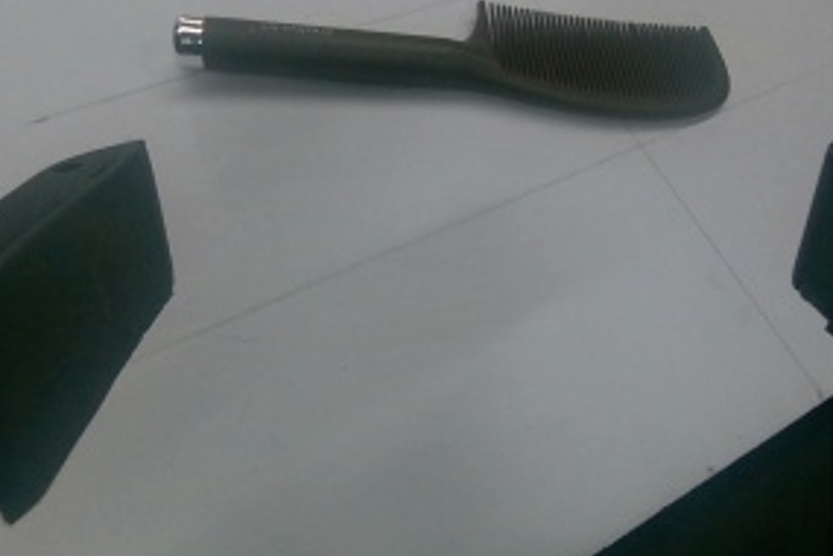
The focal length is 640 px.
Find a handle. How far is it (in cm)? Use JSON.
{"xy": [241, 45], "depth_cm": 22.2}
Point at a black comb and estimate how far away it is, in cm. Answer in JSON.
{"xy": [603, 68], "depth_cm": 25.2}
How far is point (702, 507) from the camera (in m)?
0.188
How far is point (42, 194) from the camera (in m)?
0.071
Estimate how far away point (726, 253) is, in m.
0.231
